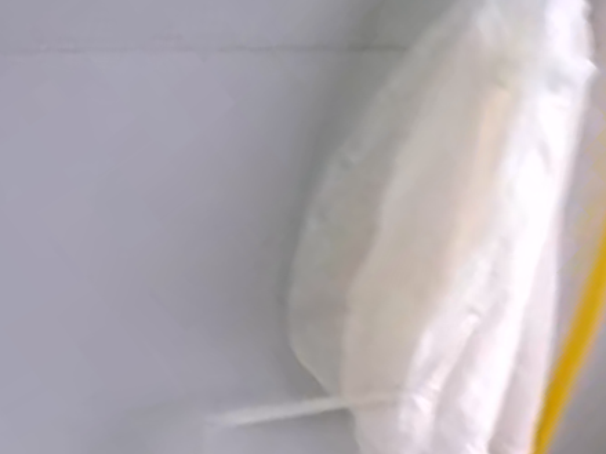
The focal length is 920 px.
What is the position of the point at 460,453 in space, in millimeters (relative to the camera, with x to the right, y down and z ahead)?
(94, 135, 548)

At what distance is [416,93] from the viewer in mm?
424

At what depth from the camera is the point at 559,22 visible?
39.3cm

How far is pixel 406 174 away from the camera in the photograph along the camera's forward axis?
0.45m

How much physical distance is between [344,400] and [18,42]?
283 mm

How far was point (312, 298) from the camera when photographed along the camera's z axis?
515 mm

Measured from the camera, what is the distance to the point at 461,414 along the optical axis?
1.701ft

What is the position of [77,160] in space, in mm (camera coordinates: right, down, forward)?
(-124, -37, 512)

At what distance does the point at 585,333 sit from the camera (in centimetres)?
54.5

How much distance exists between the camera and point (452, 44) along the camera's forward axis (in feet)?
1.32

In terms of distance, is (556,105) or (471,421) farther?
(471,421)

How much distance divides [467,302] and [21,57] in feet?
0.78

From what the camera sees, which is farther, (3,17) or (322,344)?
(322,344)

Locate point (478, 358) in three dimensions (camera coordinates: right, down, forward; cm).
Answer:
(9.3, 6.9, 48.2)

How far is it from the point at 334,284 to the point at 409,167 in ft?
0.30

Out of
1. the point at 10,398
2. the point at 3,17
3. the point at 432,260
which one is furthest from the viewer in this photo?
the point at 10,398

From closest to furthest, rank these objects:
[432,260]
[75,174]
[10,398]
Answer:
[432,260], [75,174], [10,398]

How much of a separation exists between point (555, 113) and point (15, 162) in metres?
0.28

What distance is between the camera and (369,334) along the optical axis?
1.703 feet

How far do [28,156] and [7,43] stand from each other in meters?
0.10

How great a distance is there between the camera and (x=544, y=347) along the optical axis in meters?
0.54

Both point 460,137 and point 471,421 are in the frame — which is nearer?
point 460,137

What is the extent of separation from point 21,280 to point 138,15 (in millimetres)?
216
